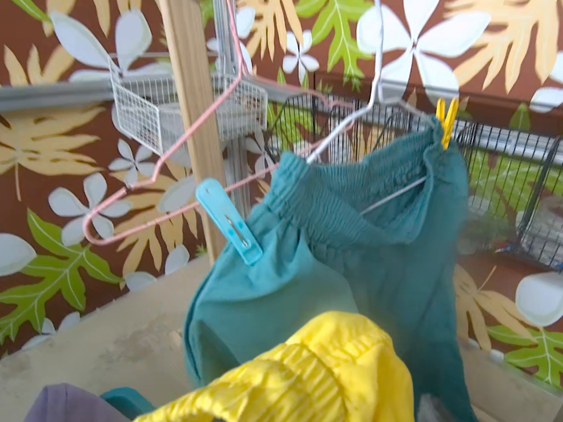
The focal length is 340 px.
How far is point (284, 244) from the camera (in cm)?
21.9
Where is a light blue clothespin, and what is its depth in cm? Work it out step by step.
Pixel: (212, 197)
Edge pixels: (201, 182), (256, 260)
Apparent size = √((256 - 201)² + (260 - 182)²) = 95 px
Real size ≈ 5.4 cm
Distance = focal length × real size / apparent size = 340 × 5.4 / 95 = 19.3 cm
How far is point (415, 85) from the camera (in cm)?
58.6
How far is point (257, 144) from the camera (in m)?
0.894
